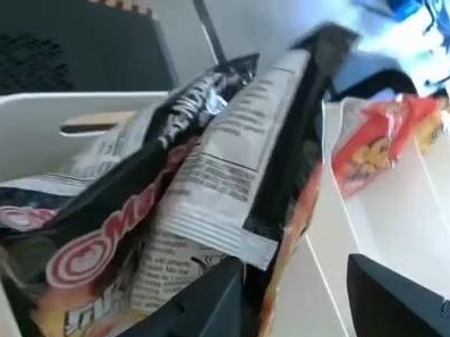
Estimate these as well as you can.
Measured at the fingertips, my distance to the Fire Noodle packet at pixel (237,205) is 1 inch.
